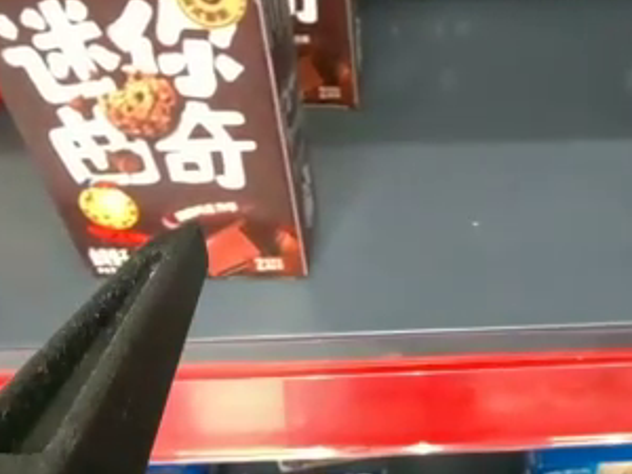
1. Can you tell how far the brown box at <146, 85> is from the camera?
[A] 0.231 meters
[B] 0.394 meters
A
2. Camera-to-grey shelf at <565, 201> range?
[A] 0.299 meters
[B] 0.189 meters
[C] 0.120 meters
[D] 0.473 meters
A
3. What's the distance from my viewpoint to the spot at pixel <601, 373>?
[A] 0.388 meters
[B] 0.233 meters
B
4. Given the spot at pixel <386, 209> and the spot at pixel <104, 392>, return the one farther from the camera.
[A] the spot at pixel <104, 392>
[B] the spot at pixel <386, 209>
B
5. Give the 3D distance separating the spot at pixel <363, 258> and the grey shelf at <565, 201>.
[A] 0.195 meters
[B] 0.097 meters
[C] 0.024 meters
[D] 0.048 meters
B
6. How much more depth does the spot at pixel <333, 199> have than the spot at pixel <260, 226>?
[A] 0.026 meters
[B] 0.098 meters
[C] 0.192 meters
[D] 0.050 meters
D
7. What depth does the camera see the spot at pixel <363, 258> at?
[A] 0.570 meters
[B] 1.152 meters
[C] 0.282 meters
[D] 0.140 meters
C
